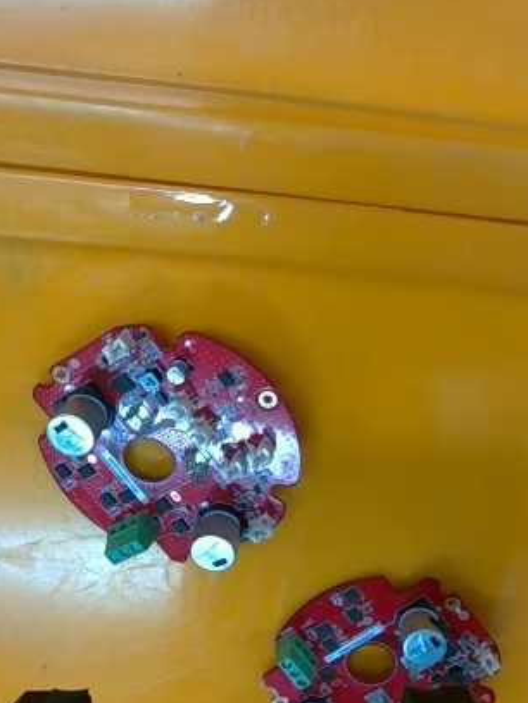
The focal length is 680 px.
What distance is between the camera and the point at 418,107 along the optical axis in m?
0.205

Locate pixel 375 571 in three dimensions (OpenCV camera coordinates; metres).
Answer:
(0.043, 0.086, 0.260)

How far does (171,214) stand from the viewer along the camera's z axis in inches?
5.93

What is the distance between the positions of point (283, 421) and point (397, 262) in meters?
0.086

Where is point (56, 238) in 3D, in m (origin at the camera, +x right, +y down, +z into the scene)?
(-0.047, -0.025, 0.153)

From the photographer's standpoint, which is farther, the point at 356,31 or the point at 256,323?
the point at 256,323

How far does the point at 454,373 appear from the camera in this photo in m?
0.233

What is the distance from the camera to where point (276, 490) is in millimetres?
247

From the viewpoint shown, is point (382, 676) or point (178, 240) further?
point (382, 676)

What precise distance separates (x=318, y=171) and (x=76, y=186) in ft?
0.172

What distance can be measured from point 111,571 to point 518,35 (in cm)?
22.8

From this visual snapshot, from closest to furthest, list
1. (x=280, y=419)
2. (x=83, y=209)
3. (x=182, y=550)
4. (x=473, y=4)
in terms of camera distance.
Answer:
(x=83, y=209)
(x=473, y=4)
(x=280, y=419)
(x=182, y=550)

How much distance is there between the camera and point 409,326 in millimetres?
227

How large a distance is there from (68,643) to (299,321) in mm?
167

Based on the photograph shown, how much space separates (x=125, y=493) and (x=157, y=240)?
119 millimetres

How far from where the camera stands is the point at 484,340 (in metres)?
0.229

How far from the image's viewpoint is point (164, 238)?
153 mm

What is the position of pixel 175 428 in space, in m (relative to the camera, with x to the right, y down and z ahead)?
(-0.030, 0.026, 0.226)

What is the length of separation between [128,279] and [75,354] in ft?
0.100

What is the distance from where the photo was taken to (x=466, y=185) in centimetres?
15.0

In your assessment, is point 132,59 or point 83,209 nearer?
point 83,209

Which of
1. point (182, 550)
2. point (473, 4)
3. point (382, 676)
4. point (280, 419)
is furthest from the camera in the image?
point (382, 676)

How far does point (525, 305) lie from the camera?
225 mm
